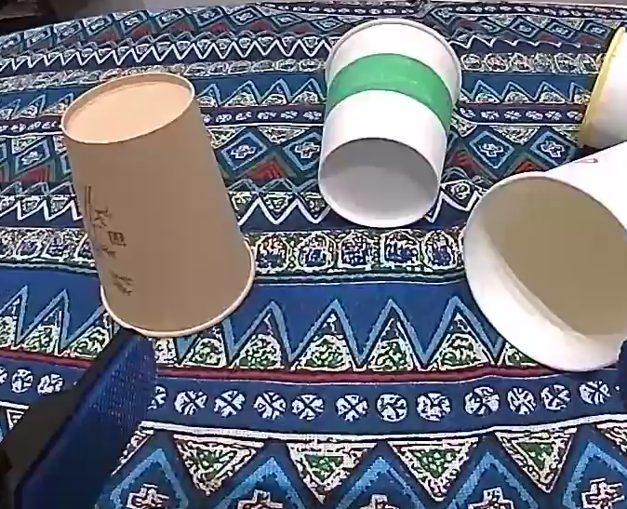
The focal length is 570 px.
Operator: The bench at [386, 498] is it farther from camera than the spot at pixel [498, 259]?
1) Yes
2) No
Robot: 2
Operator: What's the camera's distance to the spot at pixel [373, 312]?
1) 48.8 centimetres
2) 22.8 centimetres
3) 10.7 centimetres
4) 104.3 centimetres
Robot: 2
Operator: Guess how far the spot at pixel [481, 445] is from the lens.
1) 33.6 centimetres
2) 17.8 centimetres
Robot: 2
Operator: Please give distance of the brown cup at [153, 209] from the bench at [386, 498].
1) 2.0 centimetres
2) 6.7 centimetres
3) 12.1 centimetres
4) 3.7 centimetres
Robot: 3
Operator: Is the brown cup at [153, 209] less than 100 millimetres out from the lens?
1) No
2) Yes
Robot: 1
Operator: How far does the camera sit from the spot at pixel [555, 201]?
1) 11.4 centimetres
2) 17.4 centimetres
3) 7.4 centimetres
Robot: 2
